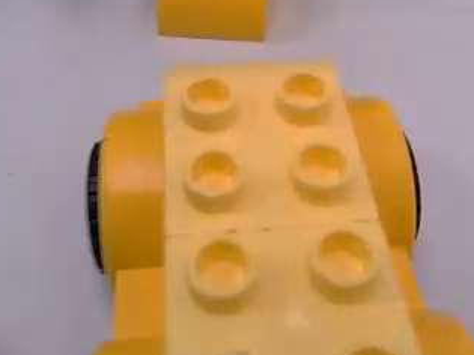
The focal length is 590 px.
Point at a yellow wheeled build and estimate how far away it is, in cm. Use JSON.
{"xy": [253, 197], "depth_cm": 8.8}
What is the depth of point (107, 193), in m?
0.098
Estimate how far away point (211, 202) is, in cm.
8.5
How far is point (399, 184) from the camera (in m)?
0.102
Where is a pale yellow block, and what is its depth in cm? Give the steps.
Pixel: (294, 330)
Edges: (166, 340), (416, 340)
Size in pixels = 416 - 166 = 250 px
Real size ≈ 3.1 cm
Distance from the camera = focal length · real size / size in pixels = 590 · 3.1 / 250 = 7.3 cm
